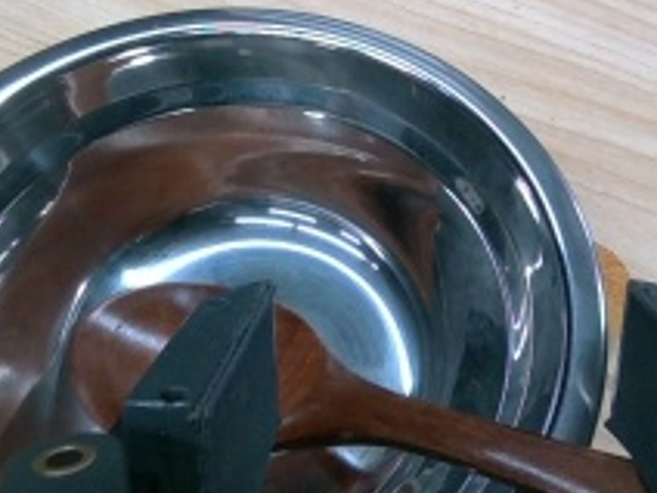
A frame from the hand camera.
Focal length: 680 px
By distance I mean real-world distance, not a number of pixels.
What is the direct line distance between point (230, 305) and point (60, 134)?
3.1 inches
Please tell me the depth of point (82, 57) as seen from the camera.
5.8 inches
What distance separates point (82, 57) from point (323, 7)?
4.1 inches
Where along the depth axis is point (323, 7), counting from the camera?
9.0 inches
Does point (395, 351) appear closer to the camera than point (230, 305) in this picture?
no
